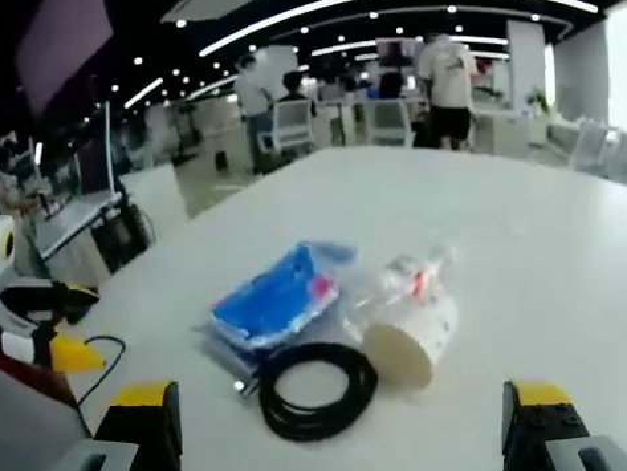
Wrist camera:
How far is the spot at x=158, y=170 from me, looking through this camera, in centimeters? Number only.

183.4

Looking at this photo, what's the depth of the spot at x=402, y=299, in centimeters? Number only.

26.5

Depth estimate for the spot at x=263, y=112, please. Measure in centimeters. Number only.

334.8

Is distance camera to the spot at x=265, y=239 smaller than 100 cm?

yes

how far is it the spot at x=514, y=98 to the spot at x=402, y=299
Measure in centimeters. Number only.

553.7

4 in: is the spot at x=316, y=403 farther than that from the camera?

yes

